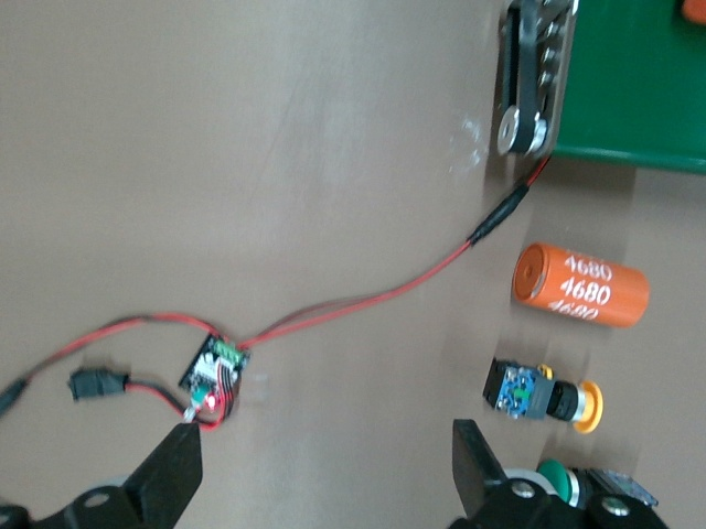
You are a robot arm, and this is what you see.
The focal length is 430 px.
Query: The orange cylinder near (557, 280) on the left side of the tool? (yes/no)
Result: no
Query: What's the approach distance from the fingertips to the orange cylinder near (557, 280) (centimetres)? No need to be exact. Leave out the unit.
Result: 13
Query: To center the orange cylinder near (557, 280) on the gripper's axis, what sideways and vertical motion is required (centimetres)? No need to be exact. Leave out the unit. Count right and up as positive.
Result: [15, 4]
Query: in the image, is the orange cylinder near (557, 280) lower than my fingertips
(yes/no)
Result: no
